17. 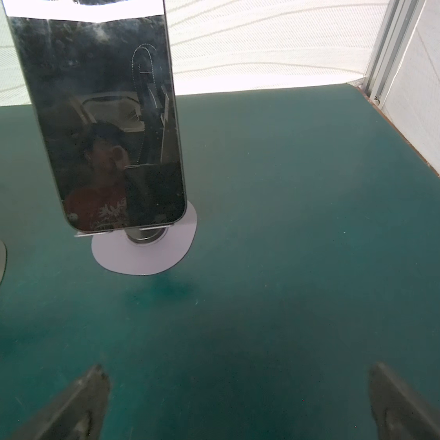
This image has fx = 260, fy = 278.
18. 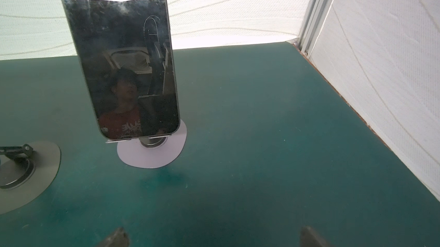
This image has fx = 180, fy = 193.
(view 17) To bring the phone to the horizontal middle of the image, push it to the right.
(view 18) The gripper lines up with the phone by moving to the left.
